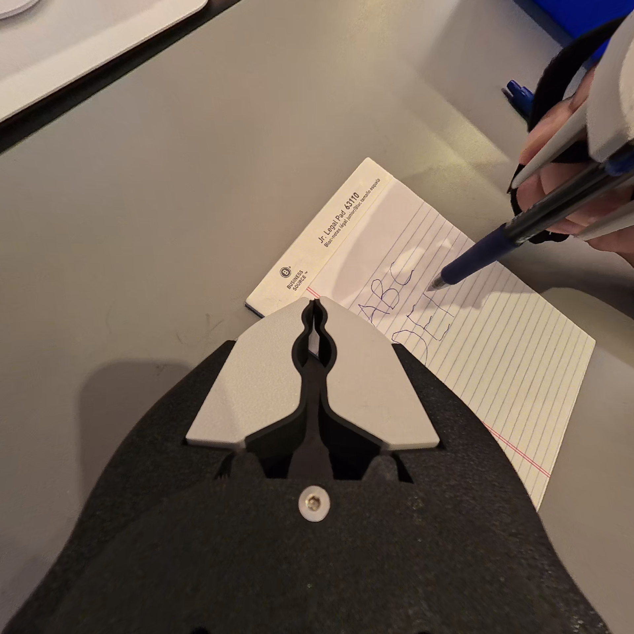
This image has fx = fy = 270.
(1) I need to know if the pen at pixel [481, 261] is closer than 0.3 meters to the camera. True or false?
Solution: True.
(2) Pixel [29, 125] is how far from the camera? (Unit: m)
Solution: 0.138 meters.
(3) Would pixel [139, 379] be farther from the viewpoint than pixel [600, 391]? True or false?
Solution: False.
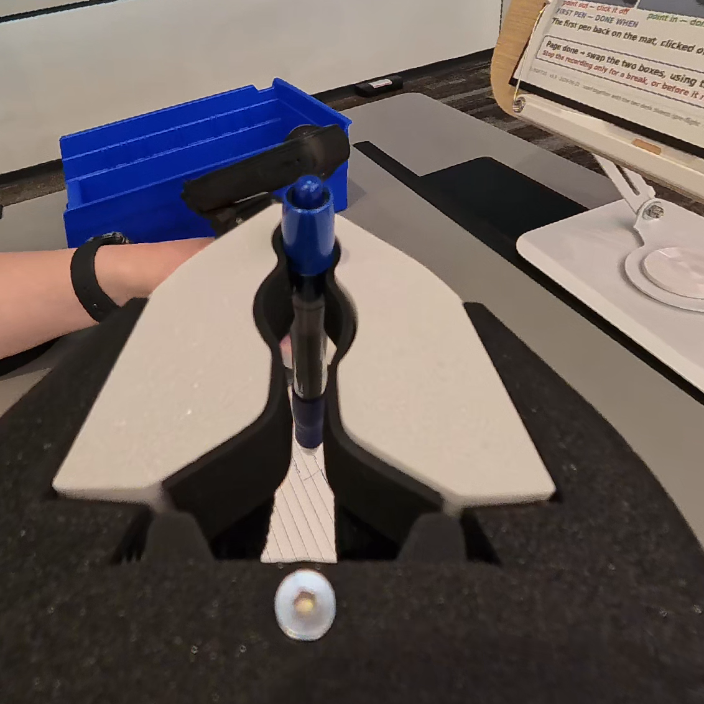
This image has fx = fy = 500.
(4) I need to know if the pen at pixel [306, 306] is closer than 0.2 meters to the camera. True or false?
Solution: True.
(5) Pixel [398, 56] is how far from the camera? (Unit: m)
Solution: 2.937 meters.
(6) Would pixel [359, 393] be farther from the viewpoint than pixel [158, 255]? True or false?
Solution: False.
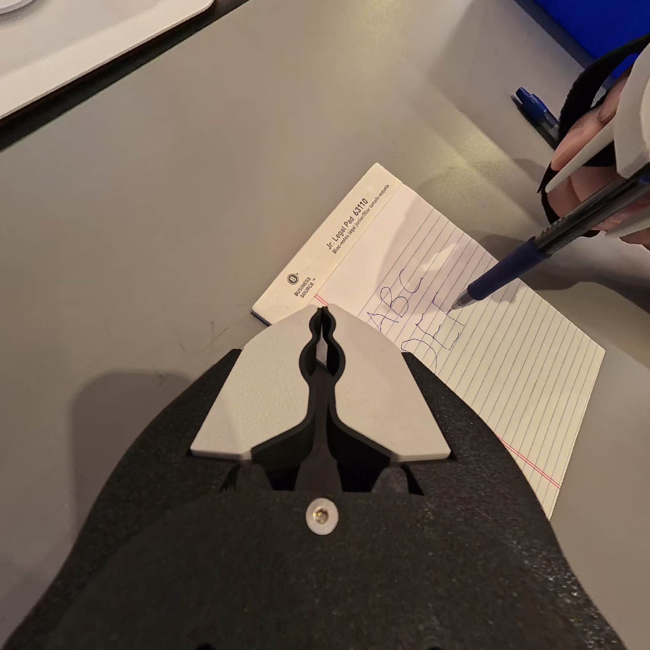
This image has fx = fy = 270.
(7) I need to know if pixel [443, 160] is closer than 0.08 meters to the camera. True or false?
Solution: False.
(8) The white lined notepad at pixel [510, 369] is how far from the camera? (Unit: m)
Solution: 0.171 meters.
(9) Would pixel [532, 423] be farther from the viewpoint than the pen at pixel [506, 271]? True or false?
Solution: True.
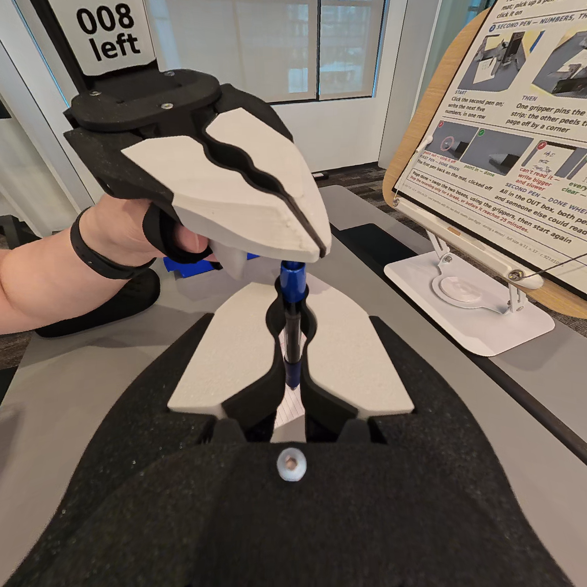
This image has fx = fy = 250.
(10) I need to know if the upright blue pen at pixel [292, 317] is closer than 0.05 meters to the camera. True or false?
Solution: False.
(11) Pixel [469, 261] is how far from the camera? (Unit: m)
Solution: 0.646 meters.
(12) Would pixel [571, 367] be farther from the viewpoint than pixel [18, 520]? True or false?
Solution: True.
